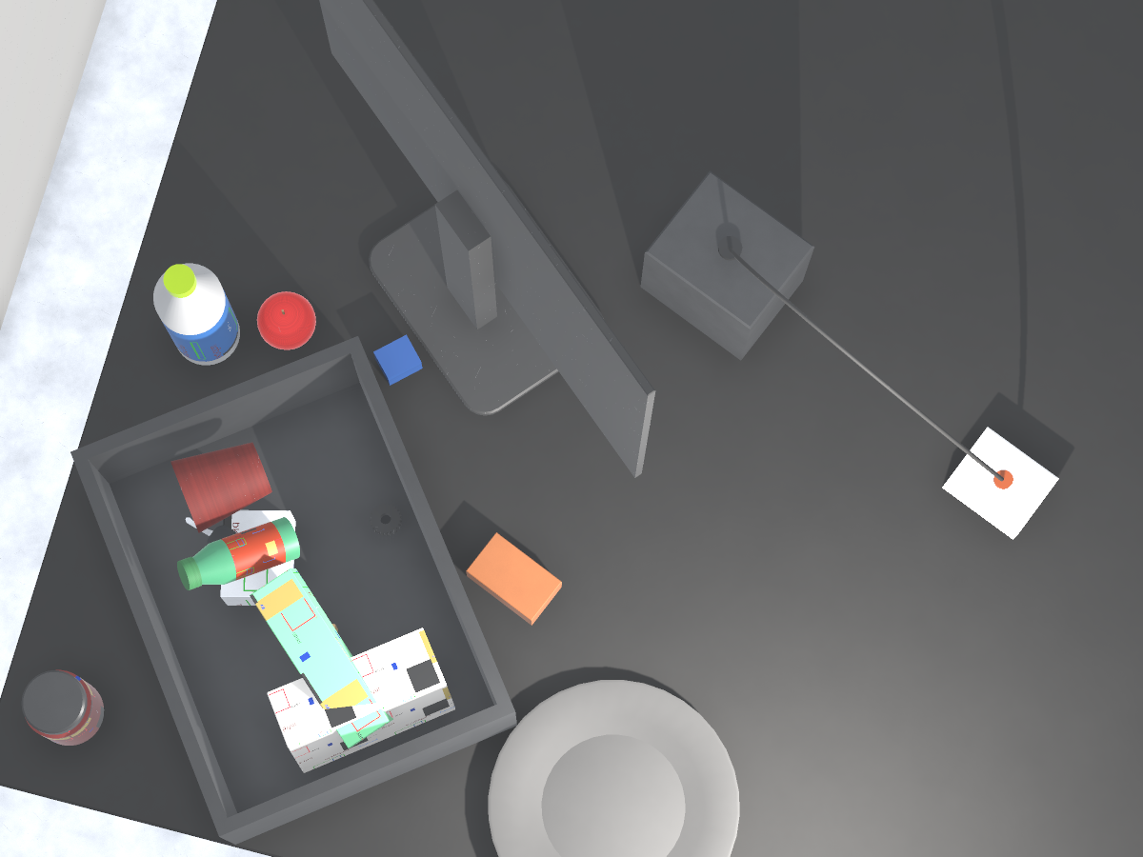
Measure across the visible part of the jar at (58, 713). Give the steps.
Physical size ≈ 6.3 cm
Opposite edges: (45, 736), (80, 678)
Size in the image = sqrt((80 - 45)^2 + (736 - 678)^2) = 68 px
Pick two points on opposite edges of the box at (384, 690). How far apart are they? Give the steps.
Physical size ≈ 16.1 cm
Opposite edges: (283, 733), (439, 668)
Size in the image = sqrt((439 - 283)^2 + (733 - 668)^2) = 169 px
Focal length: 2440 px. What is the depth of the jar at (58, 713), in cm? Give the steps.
Distance = focal length * physical size / size in the image = 2440 * 6.3 / 68 = 226.1 cm
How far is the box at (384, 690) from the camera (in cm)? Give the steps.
Distance = focal length * physical size / size in the image = 2440 * 16.1 / 169 = 232.4 cm
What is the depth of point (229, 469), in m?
2.37
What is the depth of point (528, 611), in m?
2.42
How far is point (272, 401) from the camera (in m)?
2.44
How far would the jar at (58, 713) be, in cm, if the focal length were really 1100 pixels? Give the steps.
Distance = focal length * physical size / size in the image = 1100 * 6.3 / 68 = 101.9 cm
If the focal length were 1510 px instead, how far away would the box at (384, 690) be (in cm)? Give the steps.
Distance = focal length * physical size / size in the image = 1510 * 16.1 / 169 = 143.9 cm
